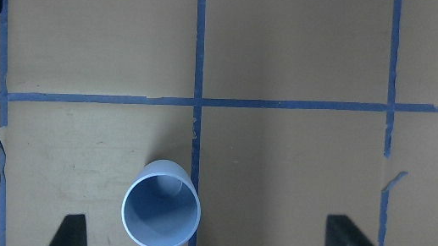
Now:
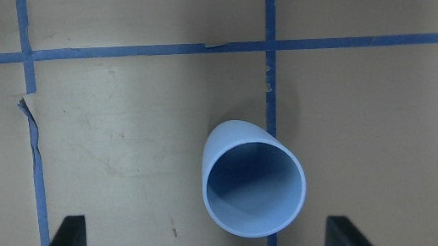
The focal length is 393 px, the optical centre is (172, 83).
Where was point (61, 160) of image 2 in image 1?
[22, 183]
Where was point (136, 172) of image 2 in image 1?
[83, 197]
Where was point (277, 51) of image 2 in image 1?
[203, 107]
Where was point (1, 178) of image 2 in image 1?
out of view
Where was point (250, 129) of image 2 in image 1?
[170, 167]
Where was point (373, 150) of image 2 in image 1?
[277, 193]
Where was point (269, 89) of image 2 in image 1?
[195, 136]
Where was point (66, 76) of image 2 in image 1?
[33, 114]
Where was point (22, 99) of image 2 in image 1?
out of view
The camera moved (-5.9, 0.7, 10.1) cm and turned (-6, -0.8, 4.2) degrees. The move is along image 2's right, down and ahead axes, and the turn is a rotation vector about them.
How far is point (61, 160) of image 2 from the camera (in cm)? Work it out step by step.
Same point in image 1: (22, 183)
Lens distortion: small
Corrected for the turn = (22, 183) rotated by (6, 0.8, -4.2) degrees = (37, 150)
Shift in x = 37 - 61 = -24 px
Pixels from centre = 37 - 172 = -135 px
Depth = (focal length · move right - pixels from centre · move ahead) / shift = (393 · (-5.9) - (-135) · 10.1) / (-24) = (-2318.7 - (-1363.5)) / (-24) = -955.2 / (-24) = 39.8 cm
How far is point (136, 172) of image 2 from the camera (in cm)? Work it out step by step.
Same point in image 1: (83, 197)
Lens distortion: small
Corrected for the turn = (83, 197) rotated by (6, 0.8, -4.2) degrees = (98, 159)
Shift in x = 98 - 136 = -38 px
Pixels from centre = 98 - 172 = -74 px
Depth = (focal length · move right - pixels from centre · move ahead) / shift = (393 · (-5.9) - (-74) · 10.1) / (-38) = (-2318.7 - (-747.4)) / (-38) = -1571.3 / (-38) = 41.4 cm
